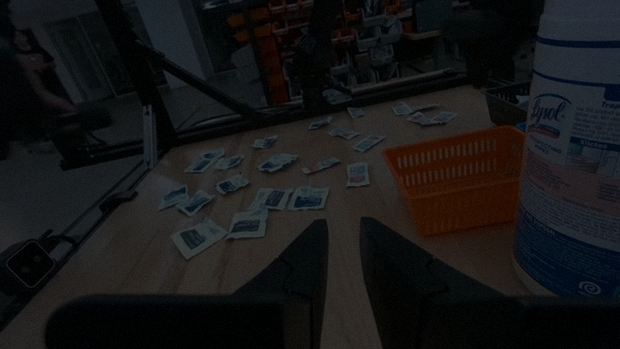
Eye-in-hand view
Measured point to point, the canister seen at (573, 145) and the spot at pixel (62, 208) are 3295 mm apart.
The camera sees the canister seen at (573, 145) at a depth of 167 mm.
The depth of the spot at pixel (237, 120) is 761 mm.
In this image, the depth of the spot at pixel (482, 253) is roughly 277 mm.
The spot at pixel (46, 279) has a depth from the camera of 372 mm.
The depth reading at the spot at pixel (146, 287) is 331 mm.
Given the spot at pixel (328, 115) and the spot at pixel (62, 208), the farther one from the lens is the spot at pixel (62, 208).
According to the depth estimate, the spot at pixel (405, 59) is 2417 mm from the camera.
